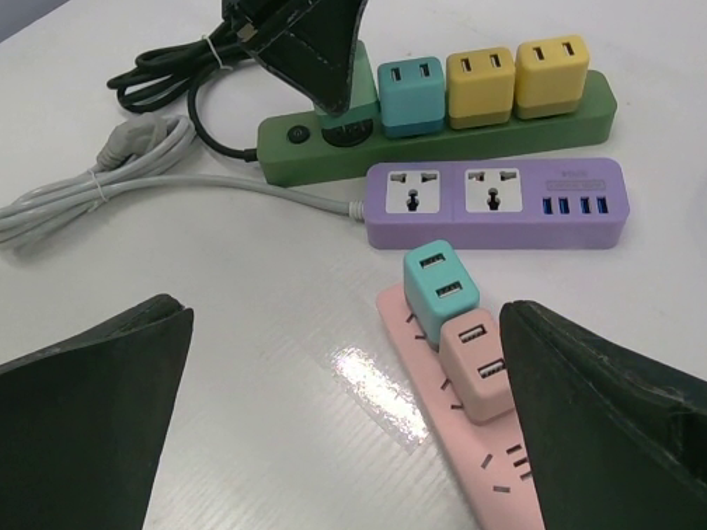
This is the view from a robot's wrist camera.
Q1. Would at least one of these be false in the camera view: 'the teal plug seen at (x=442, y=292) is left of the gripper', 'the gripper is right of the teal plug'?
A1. yes

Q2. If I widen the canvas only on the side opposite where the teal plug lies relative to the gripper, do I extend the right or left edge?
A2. left

